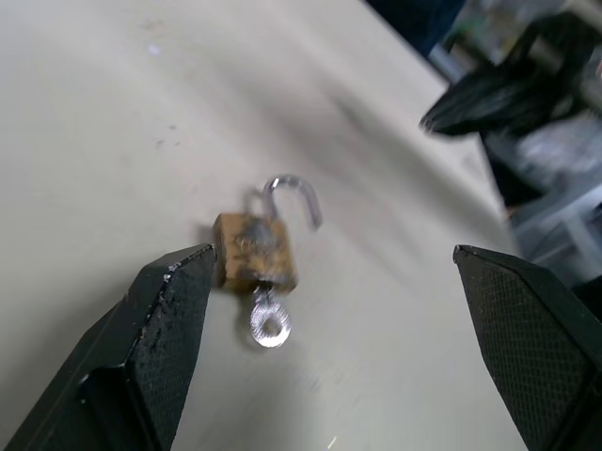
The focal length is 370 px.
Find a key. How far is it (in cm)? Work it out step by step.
Pixel: (268, 320)
Endpoints: (264, 347), (275, 298)
Size in the image = √((275 - 264)² + (347 - 298)²) = 50 px
True size ≈ 1.5 cm
Distance = focal length × true size / size in the image = 370 × 1.5 / 50 = 11.1 cm
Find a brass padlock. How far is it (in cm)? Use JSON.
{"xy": [255, 252], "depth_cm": 11.4}
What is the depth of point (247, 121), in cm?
15.6
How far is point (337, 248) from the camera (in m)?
0.144
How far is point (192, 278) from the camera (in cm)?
8.7
